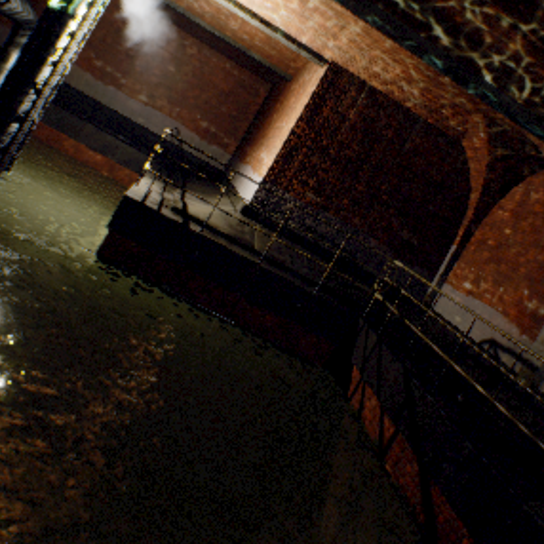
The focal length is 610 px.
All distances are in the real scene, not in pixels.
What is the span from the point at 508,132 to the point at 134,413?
913 cm

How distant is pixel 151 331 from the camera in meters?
11.7

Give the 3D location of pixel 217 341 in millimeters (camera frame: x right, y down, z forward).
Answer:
(-959, 1219, 11870)

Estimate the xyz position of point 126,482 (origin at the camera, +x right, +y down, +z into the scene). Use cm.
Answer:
(-254, 367, 1187)

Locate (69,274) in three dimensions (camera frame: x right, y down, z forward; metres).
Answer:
(-6.49, -0.07, 20.71)

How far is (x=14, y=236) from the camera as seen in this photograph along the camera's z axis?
20.5 m

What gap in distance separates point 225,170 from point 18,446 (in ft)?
43.6

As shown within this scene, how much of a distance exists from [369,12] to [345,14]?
2475 mm

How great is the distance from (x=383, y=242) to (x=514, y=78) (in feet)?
20.9

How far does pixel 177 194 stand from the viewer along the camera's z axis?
13863 mm

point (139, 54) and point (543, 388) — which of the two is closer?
point (543, 388)

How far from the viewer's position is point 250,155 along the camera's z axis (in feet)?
58.7

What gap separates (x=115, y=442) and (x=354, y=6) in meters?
8.82

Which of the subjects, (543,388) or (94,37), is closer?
(543,388)

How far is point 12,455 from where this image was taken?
36.7 ft

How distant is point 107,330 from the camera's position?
11.5 meters

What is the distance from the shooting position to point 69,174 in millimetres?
20375

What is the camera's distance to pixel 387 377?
10001 millimetres

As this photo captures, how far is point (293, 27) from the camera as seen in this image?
12450mm

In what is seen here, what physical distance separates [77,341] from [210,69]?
1387cm
